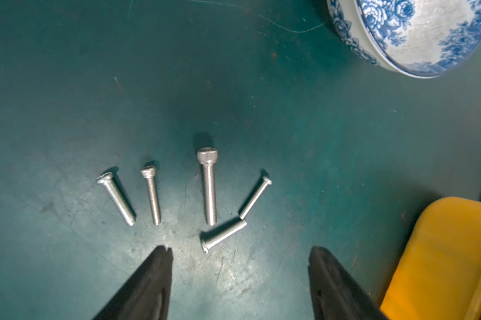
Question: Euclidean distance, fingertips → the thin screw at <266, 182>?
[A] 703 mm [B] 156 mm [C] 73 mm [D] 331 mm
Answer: [C]

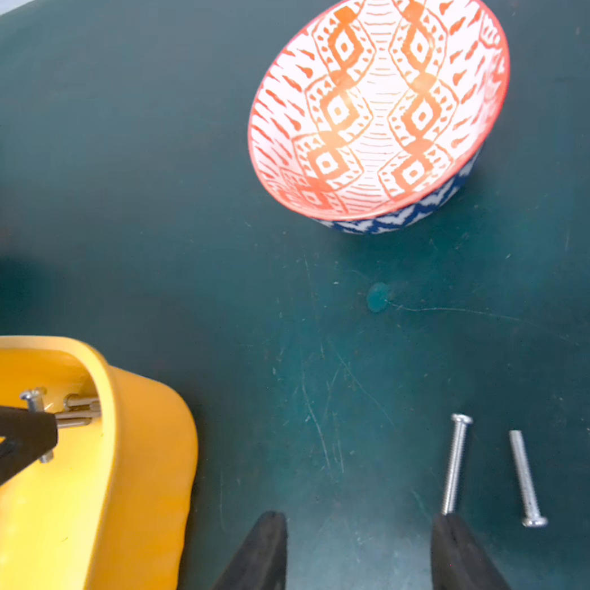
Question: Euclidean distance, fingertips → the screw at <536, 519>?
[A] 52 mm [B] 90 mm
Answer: [B]

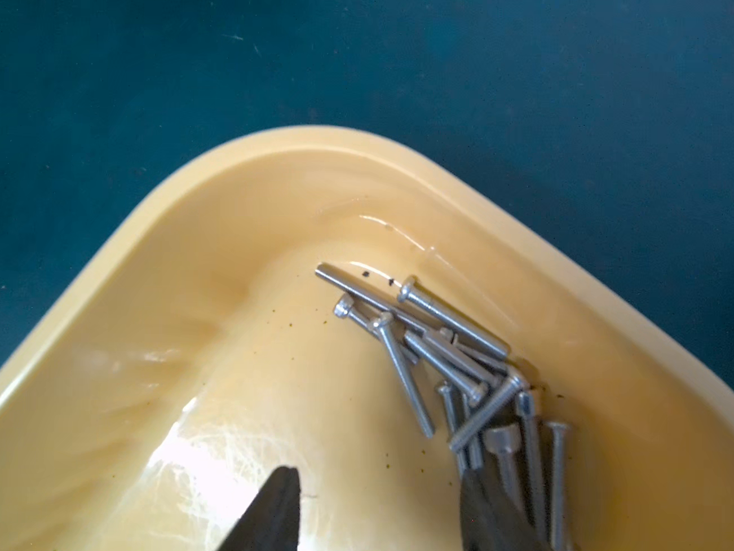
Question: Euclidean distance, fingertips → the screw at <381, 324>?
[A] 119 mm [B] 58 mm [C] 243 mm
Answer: [B]

